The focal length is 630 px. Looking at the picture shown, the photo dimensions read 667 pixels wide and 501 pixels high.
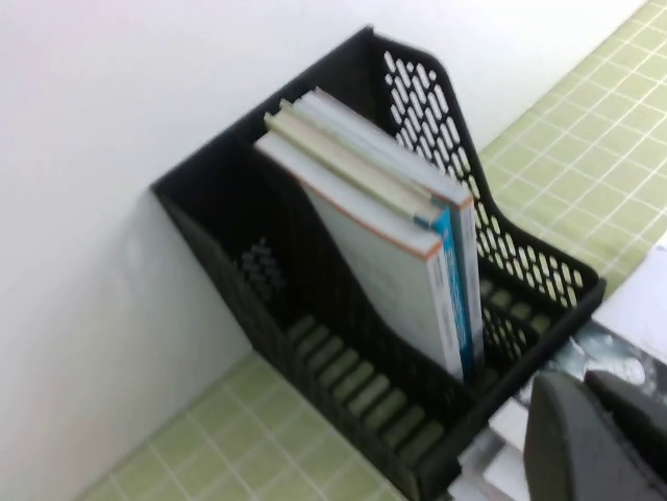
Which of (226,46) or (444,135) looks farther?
(444,135)

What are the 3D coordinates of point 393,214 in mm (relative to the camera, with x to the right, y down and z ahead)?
(40, -29, 436)

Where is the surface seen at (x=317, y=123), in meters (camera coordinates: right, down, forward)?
(-0.014, -0.106, 0.508)

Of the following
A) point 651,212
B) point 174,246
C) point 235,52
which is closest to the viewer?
point 235,52

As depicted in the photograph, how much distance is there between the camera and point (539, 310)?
0.659 m

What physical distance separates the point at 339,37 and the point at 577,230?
35.4 centimetres

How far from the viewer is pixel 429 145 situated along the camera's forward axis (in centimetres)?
62.9

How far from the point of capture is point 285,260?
0.660m

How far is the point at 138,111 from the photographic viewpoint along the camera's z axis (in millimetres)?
477

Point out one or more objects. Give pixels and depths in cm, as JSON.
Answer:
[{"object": "book holder", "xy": [417, 312], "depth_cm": 50.5}]

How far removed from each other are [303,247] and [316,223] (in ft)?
0.238

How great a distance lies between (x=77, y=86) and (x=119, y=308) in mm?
204

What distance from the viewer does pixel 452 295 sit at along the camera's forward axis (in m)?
0.492

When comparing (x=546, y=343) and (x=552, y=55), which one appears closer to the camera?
(x=546, y=343)

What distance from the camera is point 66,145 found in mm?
454

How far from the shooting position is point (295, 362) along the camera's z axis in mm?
569

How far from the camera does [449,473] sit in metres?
0.541

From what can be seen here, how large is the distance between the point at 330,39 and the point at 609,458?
53.4 cm
